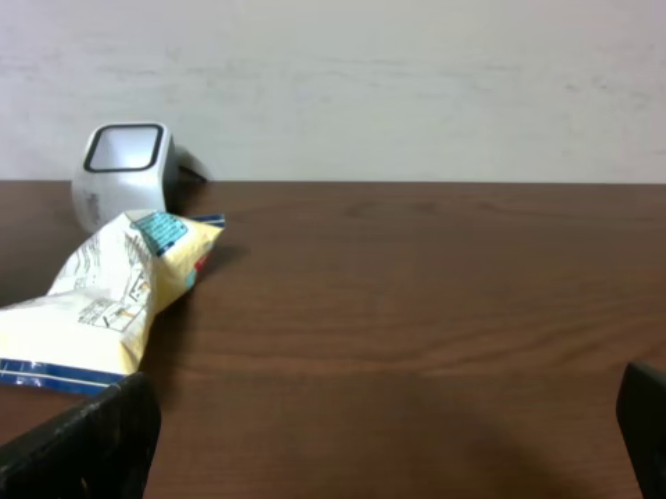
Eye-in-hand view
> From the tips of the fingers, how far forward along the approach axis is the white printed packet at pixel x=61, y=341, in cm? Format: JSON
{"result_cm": 14.6}
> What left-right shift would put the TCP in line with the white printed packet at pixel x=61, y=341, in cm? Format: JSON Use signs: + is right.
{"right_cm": -19.1}
